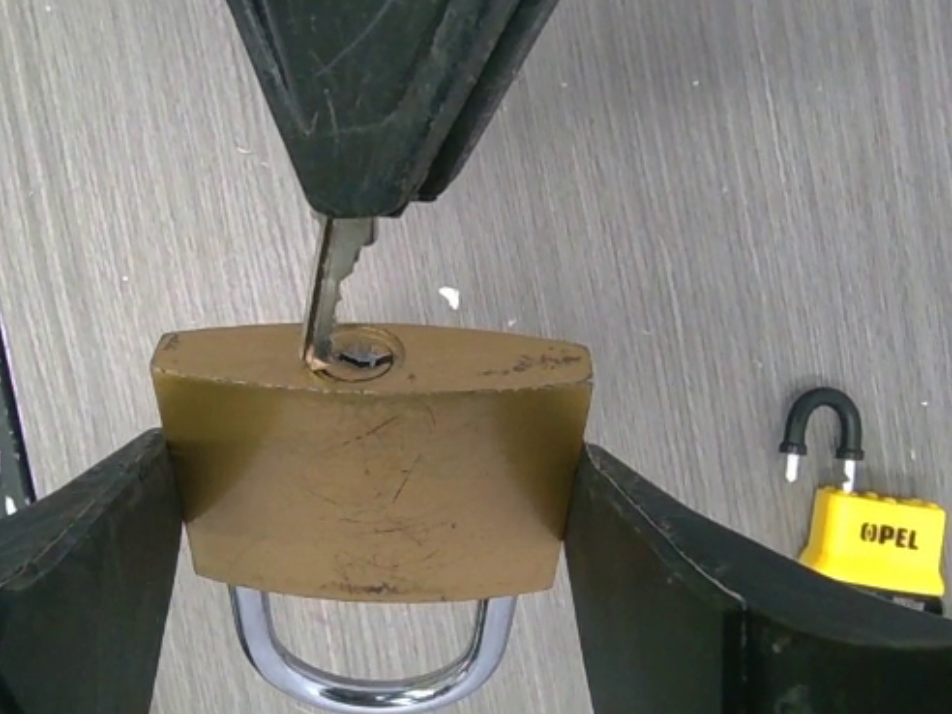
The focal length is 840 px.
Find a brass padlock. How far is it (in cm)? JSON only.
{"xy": [378, 471], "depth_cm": 13.0}
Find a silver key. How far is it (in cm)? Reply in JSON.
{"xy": [349, 233], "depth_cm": 11.1}
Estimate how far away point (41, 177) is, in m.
0.351
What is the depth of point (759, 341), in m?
0.347
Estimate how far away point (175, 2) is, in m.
0.343
